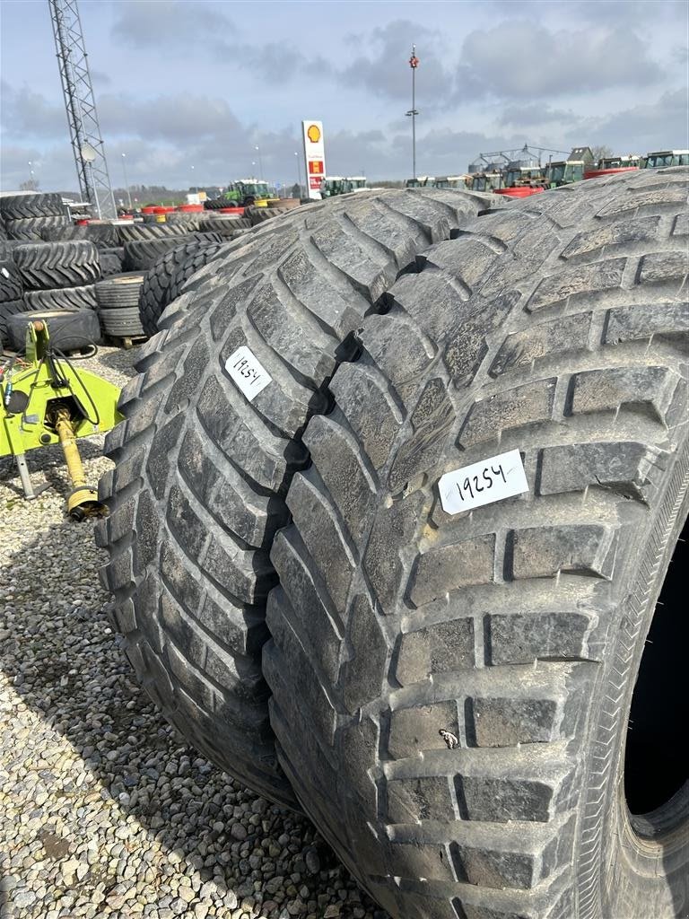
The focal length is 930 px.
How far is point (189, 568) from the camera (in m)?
2.190
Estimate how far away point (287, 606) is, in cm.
201.2
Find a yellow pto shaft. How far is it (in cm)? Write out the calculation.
Location: (75, 471)
Opposite edges: (60, 408), (87, 515)
Size in the image = √((87 − 60)² + (515 − 408)²) = 110 px
Physical size ≈ 55.2 cm
Distance from the camera = focal length × physical size ÷ size in the image = 930 × 55.2 ÷ 110 = 466.7 cm
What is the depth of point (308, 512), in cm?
198.2
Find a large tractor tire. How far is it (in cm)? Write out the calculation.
Location: (239, 453)
Opposite edges: (161, 705), (317, 205)
Size in the image = √((317 − 161)² + (705 − 205)²) = 524 px
Physical size ≈ 125.6 cm
Distance from the camera = focal length × physical size ÷ size in the image = 930 × 125.6 ÷ 524 = 222.9 cm
